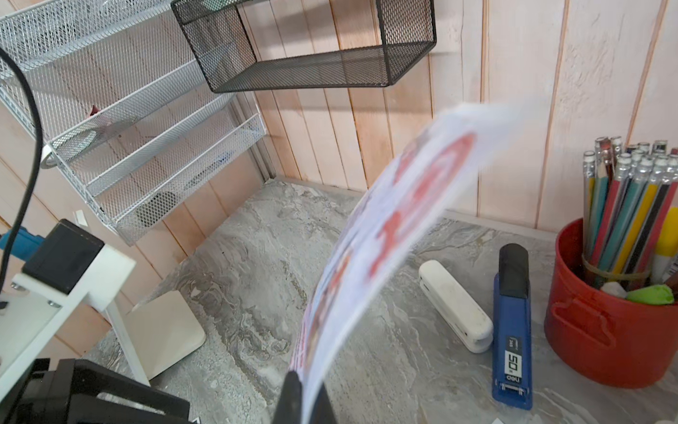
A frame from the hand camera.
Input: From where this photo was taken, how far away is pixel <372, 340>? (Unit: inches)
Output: 16.4 inches
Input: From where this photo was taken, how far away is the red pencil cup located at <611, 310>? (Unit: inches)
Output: 11.0 inches
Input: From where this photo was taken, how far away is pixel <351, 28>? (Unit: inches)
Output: 19.0 inches
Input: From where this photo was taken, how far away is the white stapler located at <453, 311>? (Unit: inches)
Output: 15.0 inches
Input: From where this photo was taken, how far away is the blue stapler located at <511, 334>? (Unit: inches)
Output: 13.5 inches
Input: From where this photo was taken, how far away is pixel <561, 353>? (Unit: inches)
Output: 13.8 inches
